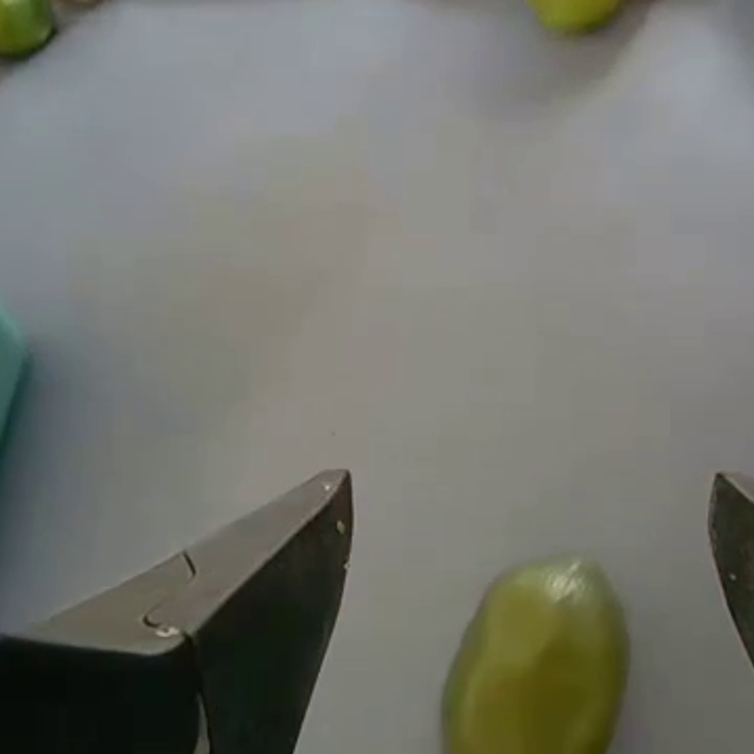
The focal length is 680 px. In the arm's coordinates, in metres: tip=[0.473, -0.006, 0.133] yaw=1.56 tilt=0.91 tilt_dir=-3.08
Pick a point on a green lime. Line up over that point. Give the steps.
Green lime: pixel (537, 654)
Spot straight below the gripper: (546, 629)
Error right in the image: about -0.003 m
Error up in the image: about -0.006 m
Image right, in the arm's axes = (cos(yaw), sin(yaw)) = (cos(1.56), sin(1.56)) = (0.011, 1.000)
Image up, in the arm's axes = (-sin(yaw), cos(yaw)) = (-1.000, 0.011)
Move = error right * image right + error up * image up = -0.003 * (0.011, 1.000) + (-0.006) * (-1.000, 0.011) = (0.006, -0.003) m
Target = tip + move = (0.473, -0.006) + (0.006, -0.003) = (0.479, -0.009) m
Length of the move = sqrt(0.006^2 + (-0.003)^2) = 0.007 m
Lined up before moving (within 0.02 m)? 0.007 < 0.02, so yes
